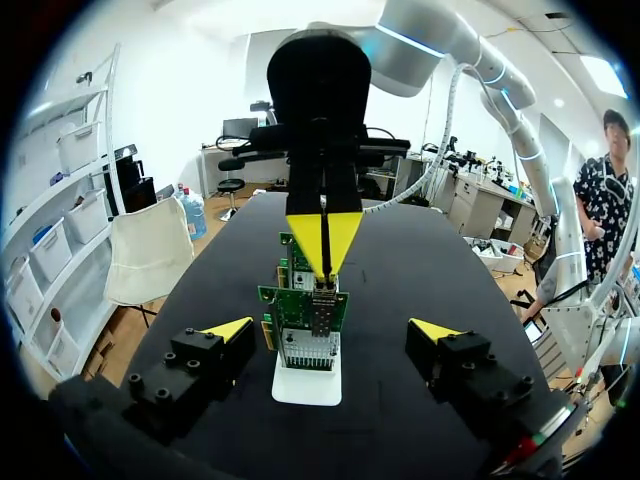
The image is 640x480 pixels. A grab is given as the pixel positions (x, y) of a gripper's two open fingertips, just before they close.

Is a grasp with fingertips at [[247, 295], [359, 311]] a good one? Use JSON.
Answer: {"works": true}

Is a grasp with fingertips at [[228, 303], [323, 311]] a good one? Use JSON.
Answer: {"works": false, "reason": "slips"}

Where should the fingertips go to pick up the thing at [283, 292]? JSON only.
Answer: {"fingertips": [[248, 291], [359, 308]]}

